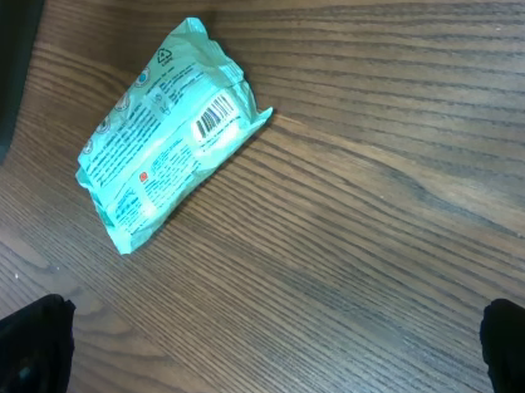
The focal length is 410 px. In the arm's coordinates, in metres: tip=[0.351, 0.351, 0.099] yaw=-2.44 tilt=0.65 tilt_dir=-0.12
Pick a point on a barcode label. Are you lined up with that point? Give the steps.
Barcode label: pixel (220, 112)
Spot straight below the gripper: (394, 251)
Gap right in the image ≈ -0.087 m
Gap up in the image ≈ 0.068 m
Image right, in the arm's axes = (cos(yaw), sin(yaw)) = (cos(-2.44), sin(-2.44)) = (-0.764, -0.645)
Image up, in the arm's axes = (-sin(yaw), cos(yaw)) = (0.645, -0.764)
Move = gap right · image right + gap up · image up = -0.087 · (-0.764, -0.645) + 0.068 · (0.645, -0.764) = (0.110, 0.004) m
Goal = tip + move = (0.351, 0.351) + (0.110, 0.004) = (0.461, 0.355) m
Length of the move = √(0.110² + 0.004²) = 0.110 m
Lined up (within 0.02 m)? 0.110 ≥ 0.02, so no
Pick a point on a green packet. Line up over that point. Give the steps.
Green packet: pixel (184, 118)
Spot straight below the gripper: (394, 251)
Gap right in the image ≈ -0.111 m
Gap up in the image ≈ 0.067 m
Image right, in the arm's axes = (cos(yaw), sin(yaw)) = (cos(-2.44), sin(-2.44)) = (-0.764, -0.645)
Image up, in the arm's axes = (-sin(yaw), cos(yaw)) = (0.645, -0.764)
Move = gap right · image right + gap up · image up = -0.111 · (-0.764, -0.645) + 0.067 · (0.645, -0.764) = (0.128, 0.020) m
Goal = tip + move = (0.351, 0.351) + (0.128, 0.020) = (0.479, 0.371) m
Length of the move = √(0.128² + 0.020²) = 0.130 m
Lined up to begin with (within 0.02 m)? 0.130 ≥ 0.02, so no
